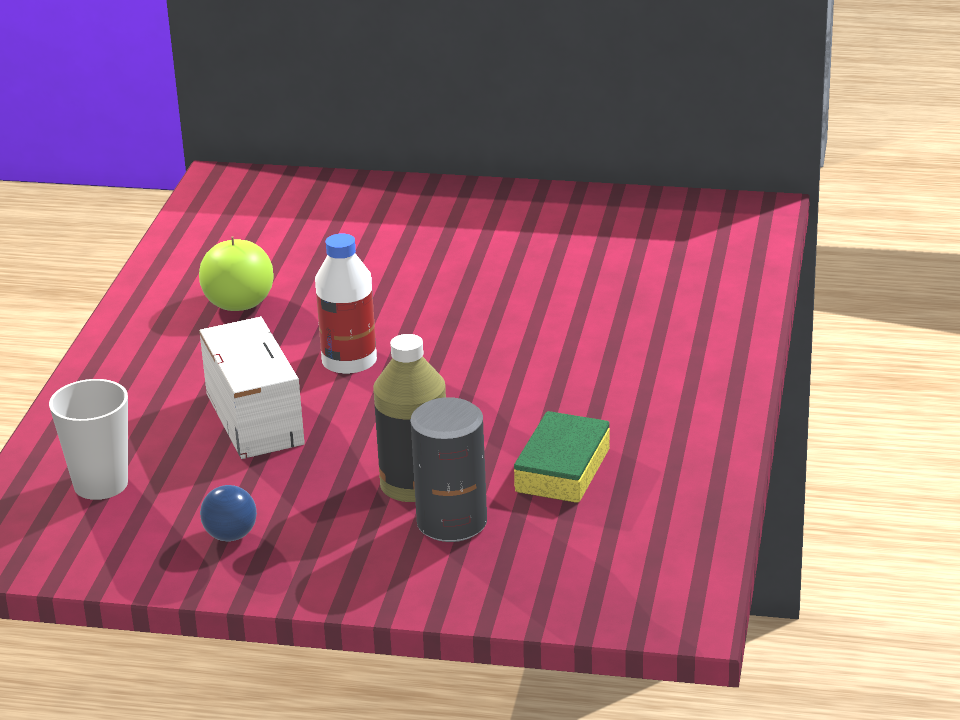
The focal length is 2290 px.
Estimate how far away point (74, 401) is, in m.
2.205
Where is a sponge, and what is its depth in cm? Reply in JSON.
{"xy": [562, 456], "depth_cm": 217.9}
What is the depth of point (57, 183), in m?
4.191
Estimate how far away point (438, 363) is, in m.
2.395
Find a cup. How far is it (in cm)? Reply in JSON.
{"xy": [93, 435], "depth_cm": 215.4}
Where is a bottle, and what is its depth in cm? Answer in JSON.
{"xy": [397, 411], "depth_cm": 212.8}
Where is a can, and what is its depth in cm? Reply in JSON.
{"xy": [449, 469], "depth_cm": 207.5}
